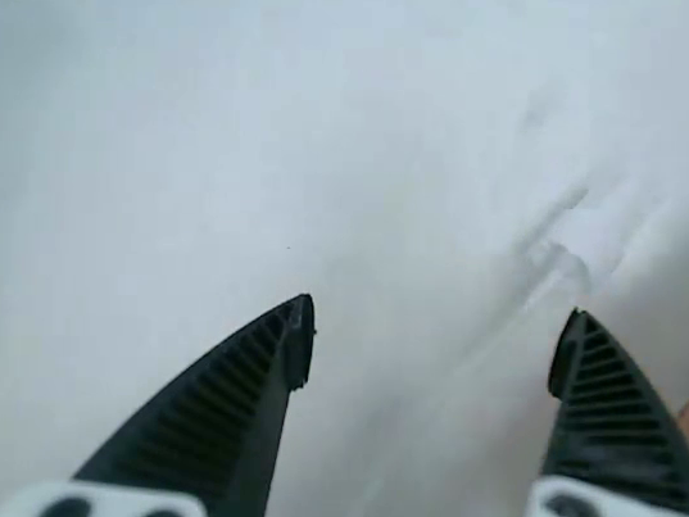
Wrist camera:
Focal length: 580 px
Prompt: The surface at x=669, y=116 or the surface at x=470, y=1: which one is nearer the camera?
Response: the surface at x=669, y=116

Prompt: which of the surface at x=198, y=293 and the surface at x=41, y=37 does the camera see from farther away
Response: the surface at x=41, y=37

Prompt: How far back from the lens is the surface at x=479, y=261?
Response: 9.2 in

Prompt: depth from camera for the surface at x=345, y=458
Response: 8.1 in

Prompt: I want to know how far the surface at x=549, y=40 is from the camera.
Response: 11.2 in

